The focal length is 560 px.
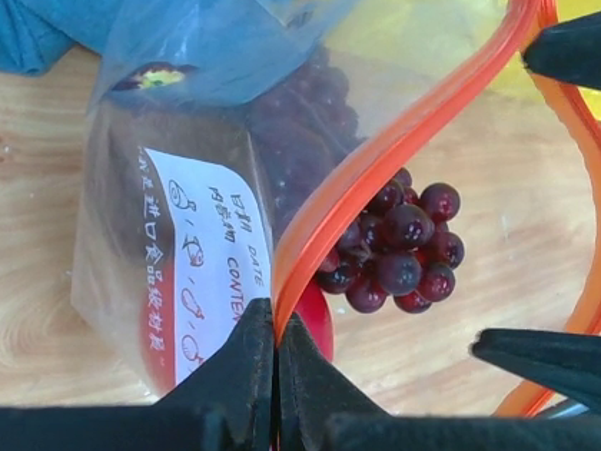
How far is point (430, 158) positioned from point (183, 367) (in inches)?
13.16

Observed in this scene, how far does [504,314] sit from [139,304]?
38.1 centimetres

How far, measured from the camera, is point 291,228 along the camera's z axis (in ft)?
0.391

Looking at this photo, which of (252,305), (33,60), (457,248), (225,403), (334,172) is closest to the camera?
(225,403)

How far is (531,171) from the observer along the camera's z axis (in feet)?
1.732

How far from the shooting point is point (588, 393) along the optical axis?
0.110m

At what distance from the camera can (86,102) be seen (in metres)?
0.330

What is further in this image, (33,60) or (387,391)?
(387,391)

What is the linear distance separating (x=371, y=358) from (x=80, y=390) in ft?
0.688

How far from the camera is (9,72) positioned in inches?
12.06

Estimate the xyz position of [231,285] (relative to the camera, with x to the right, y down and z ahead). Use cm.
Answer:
(-2.0, 1.7, 16.1)

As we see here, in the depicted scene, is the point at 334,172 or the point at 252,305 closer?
the point at 334,172

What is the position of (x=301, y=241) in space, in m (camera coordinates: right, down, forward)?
(0.000, 0.003, 0.113)

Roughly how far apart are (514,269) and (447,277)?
30.6 centimetres

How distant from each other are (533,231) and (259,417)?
49.6cm

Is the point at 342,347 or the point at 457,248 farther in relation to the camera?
the point at 342,347

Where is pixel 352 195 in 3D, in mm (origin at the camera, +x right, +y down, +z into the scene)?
(10, -6, 114)

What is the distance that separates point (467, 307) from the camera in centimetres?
47.5

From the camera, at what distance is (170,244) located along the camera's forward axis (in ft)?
0.597

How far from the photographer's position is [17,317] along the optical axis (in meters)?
0.302

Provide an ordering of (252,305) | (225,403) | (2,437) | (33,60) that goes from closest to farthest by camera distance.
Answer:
(2,437) → (225,403) → (252,305) → (33,60)

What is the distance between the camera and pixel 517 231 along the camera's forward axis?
1.681 feet

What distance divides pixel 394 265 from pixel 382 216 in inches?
0.80
